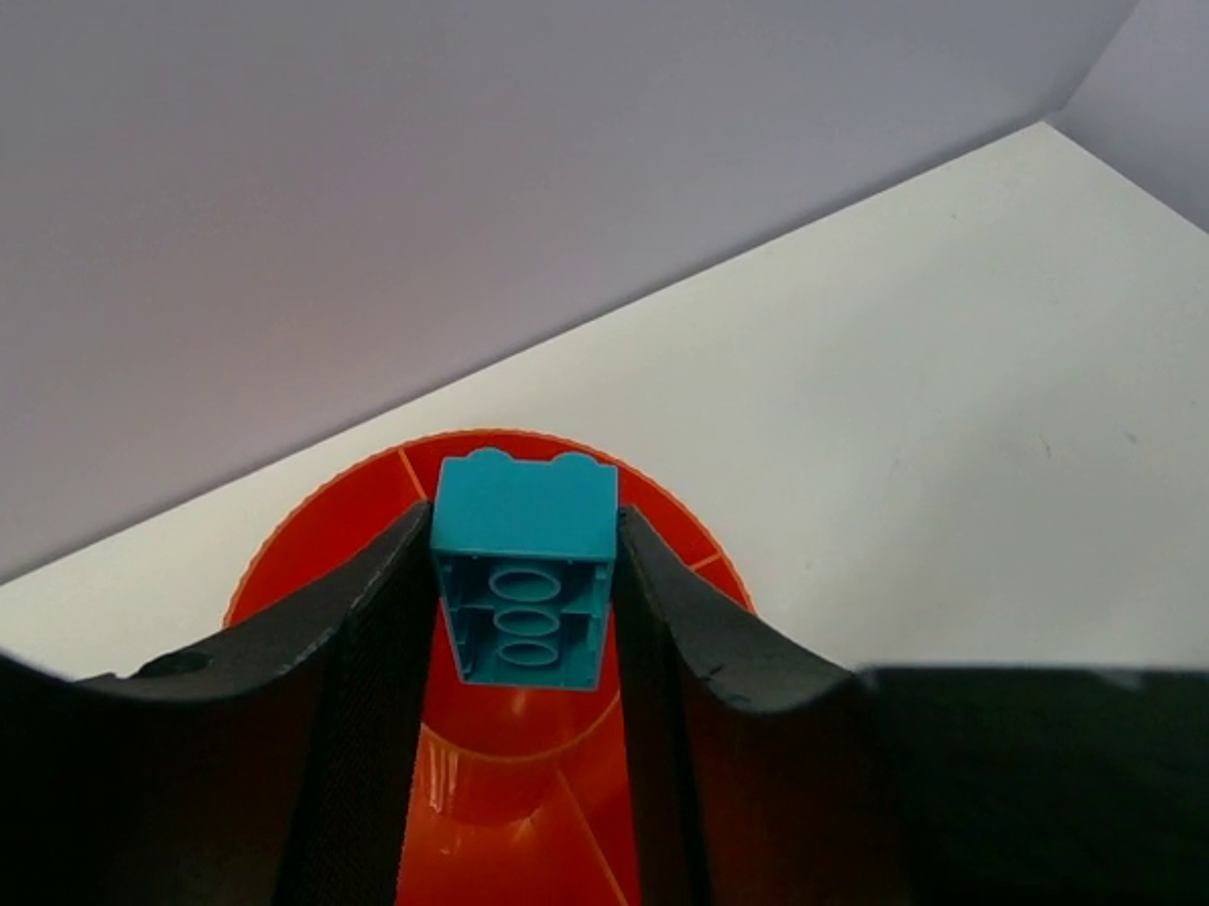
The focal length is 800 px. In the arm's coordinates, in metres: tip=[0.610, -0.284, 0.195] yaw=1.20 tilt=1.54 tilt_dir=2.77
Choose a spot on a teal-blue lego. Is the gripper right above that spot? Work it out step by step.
Teal-blue lego: at (525, 531)
Where the gripper would land: (524, 517)
Offset right in the picture ≈ 0.000 m
Offset up in the picture ≈ -0.012 m
Picture right, in the arm's axes = (cos(yaw), sin(yaw)) = (cos(1.20), sin(1.20)) = (0.362, 0.932)
Picture up, in the arm's axes = (-sin(yaw), cos(yaw)) = (-0.932, 0.362)
Move = offset right · picture right + offset up · picture up = 0.000 · (0.362, 0.932) + (-0.012) · (-0.932, 0.362) = (0.011, -0.004) m
Goal = tip + move = (0.610, -0.284) + (0.011, -0.004) = (0.621, -0.288) m
Length of the move = √(0.011² + (-0.004)²) = 0.012 m
Lined up (within 0.02 m)? 0.012 < 0.02, so yes
